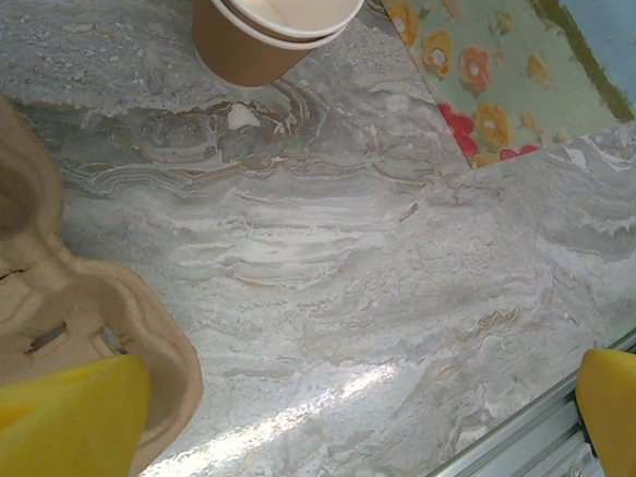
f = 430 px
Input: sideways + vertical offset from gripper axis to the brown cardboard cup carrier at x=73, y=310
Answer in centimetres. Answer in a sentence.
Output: The in-plane displacement from the gripper axis to the brown cardboard cup carrier at x=73, y=310 amounts to 15.4 centimetres to the left and 7.2 centimetres down.
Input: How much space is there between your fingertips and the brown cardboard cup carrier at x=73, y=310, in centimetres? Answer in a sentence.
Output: The gap between the jaw tips and the brown cardboard cup carrier at x=73, y=310 is about 20.4 centimetres.
